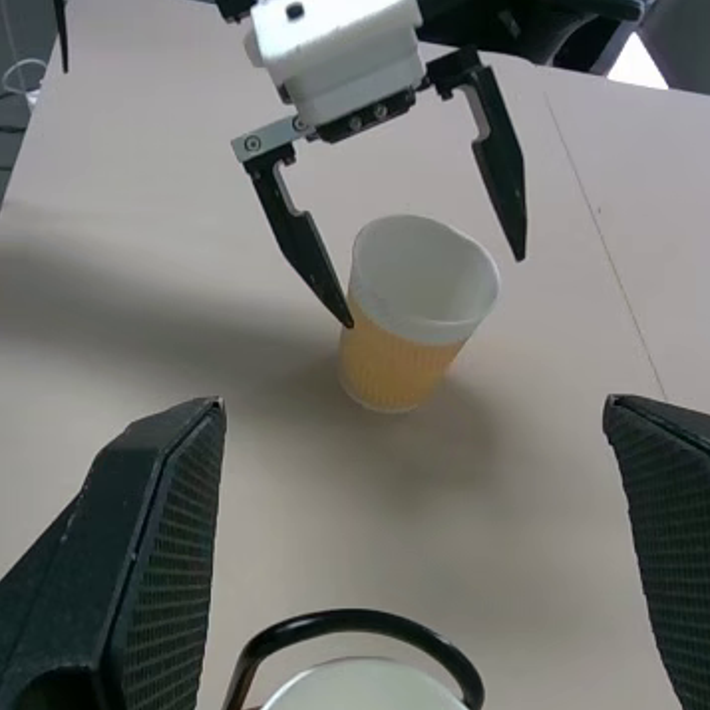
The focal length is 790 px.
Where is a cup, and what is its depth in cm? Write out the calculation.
Position in the image: (422, 279)
Edges: (406, 411), (433, 222)
Span in pixels = √((433 - 406)² + (411 - 222)²) = 191 px
Physical span ≈ 9.7 cm
Depth = focal length · physical span / span in pixels = 790 · 9.7 / 191 = 40.1 cm
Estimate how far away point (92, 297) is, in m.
0.417
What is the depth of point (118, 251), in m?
0.442
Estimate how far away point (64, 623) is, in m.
0.062
